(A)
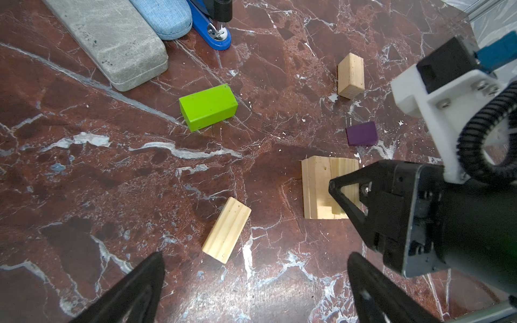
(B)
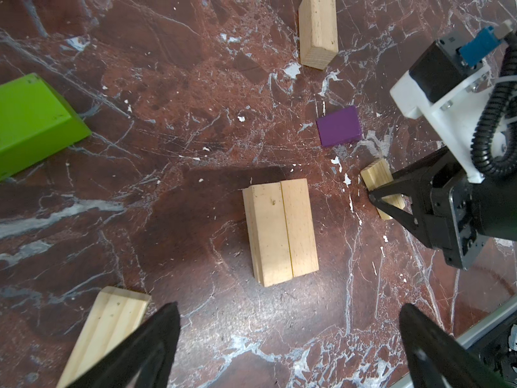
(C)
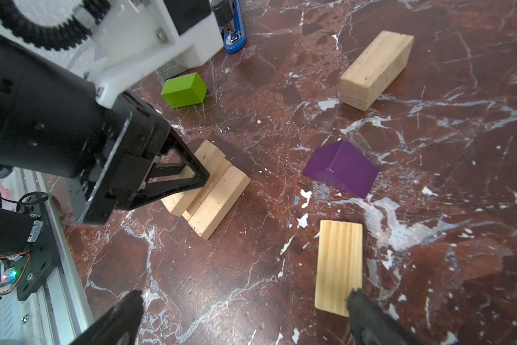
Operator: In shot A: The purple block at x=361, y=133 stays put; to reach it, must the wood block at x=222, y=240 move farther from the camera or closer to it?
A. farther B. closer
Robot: A. farther
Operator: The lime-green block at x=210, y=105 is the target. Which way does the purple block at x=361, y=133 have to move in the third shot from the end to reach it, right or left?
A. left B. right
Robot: A. left
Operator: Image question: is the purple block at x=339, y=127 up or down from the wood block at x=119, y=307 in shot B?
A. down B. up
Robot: B. up
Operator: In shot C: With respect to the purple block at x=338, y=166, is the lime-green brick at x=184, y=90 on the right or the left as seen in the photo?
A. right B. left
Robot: B. left
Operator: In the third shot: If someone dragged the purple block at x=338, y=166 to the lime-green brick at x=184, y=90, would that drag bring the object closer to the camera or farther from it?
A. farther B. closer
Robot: A. farther
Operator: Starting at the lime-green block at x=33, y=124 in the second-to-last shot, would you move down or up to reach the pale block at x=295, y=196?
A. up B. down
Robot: B. down
